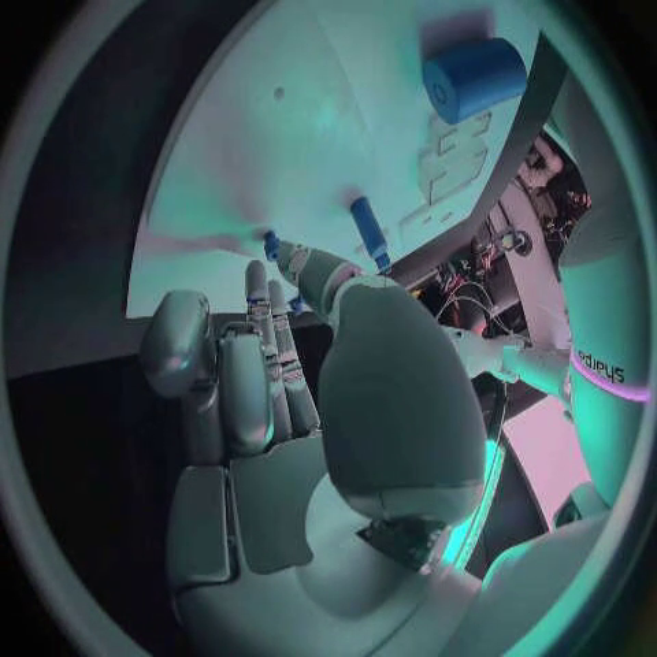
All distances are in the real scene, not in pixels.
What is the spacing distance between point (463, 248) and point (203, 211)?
0.785 m

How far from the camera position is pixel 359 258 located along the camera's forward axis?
9.63 inches

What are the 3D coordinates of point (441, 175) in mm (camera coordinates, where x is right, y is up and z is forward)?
(97, 101, 116)

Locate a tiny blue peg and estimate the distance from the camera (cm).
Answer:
(273, 247), 11.6 cm

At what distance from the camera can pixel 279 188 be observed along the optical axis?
9.3cm

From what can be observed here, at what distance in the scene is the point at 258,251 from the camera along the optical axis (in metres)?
0.136

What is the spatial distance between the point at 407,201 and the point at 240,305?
22.0 cm

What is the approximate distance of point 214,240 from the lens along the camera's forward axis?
101 millimetres

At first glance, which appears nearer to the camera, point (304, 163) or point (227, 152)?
point (227, 152)

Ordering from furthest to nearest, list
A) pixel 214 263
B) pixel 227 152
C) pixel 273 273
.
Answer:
1. pixel 273 273
2. pixel 214 263
3. pixel 227 152

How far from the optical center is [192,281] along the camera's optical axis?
12.4 cm

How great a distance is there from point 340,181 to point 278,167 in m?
0.046

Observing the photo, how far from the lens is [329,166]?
9.4 cm

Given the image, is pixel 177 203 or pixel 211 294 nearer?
pixel 177 203

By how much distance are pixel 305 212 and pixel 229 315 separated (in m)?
0.167

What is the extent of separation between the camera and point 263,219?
4.27 inches

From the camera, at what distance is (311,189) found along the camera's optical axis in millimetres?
105

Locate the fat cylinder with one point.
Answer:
[471,77]

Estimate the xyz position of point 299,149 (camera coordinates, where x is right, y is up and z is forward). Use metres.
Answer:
(-0.013, 0.072, 0.077)
